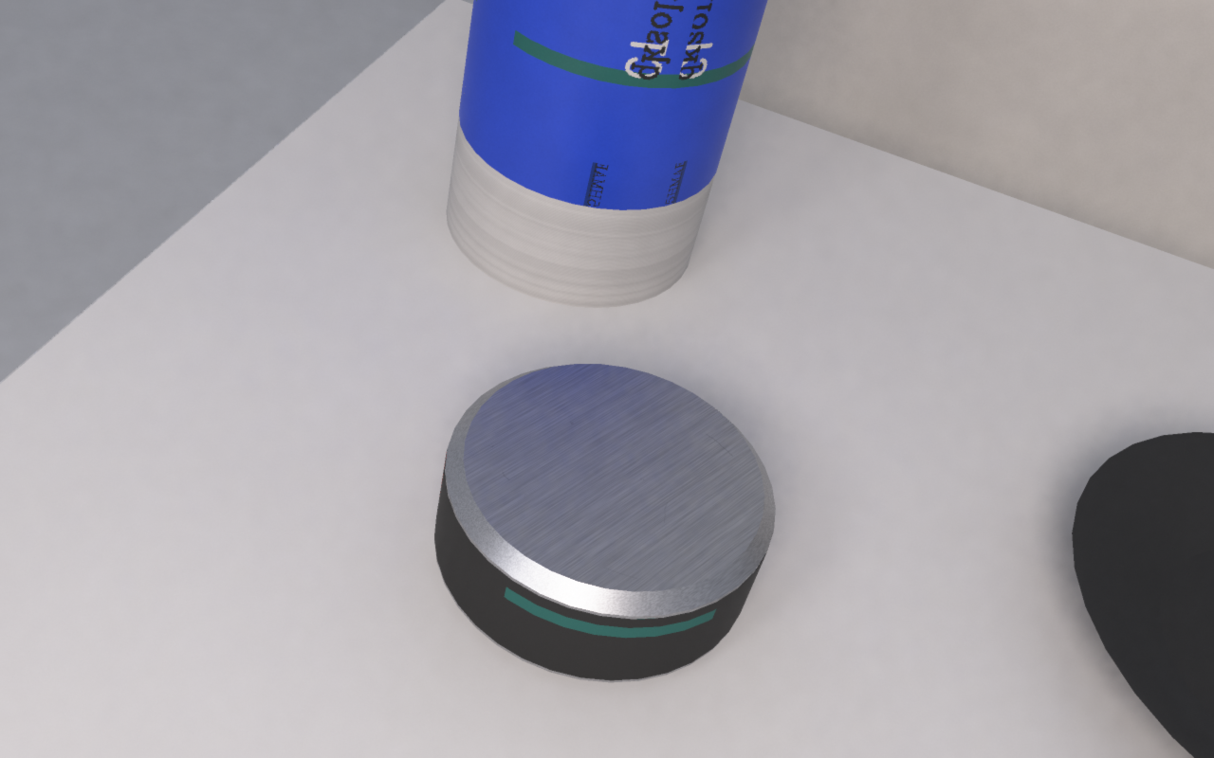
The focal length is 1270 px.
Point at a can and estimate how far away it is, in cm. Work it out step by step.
Pixel: (601, 521)
Opposite edges: (441, 483), (761, 563)
Size in pixels = √((761 - 441)² + (563 - 483)²) = 330 px
Real size ≈ 8.0 cm
Distance = focal length · real size / size in pixels = 1270 · 8.0 / 330 = 30.8 cm
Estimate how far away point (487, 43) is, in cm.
37.8
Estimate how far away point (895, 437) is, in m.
0.402
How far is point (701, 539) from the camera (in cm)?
30.7
